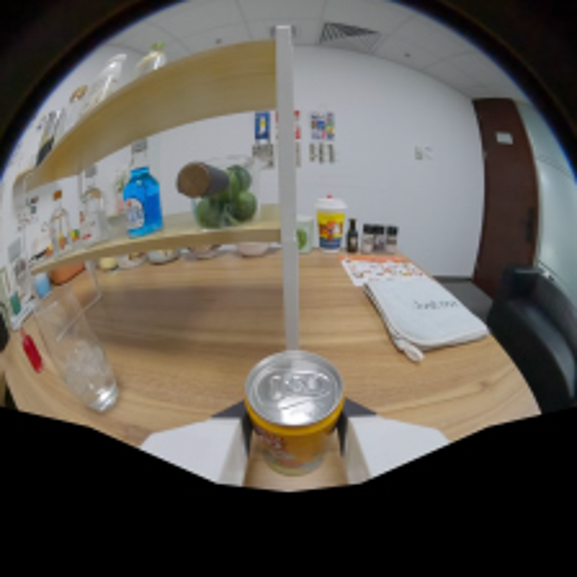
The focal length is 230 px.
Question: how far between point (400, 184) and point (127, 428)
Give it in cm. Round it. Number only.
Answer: 229

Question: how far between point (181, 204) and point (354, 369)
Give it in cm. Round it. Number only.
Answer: 211

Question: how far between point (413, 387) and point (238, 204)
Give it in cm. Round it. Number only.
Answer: 25

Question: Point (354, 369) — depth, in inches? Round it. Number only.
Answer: 9

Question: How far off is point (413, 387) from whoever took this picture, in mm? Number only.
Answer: 202

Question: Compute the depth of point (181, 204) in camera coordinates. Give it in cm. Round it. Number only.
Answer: 182

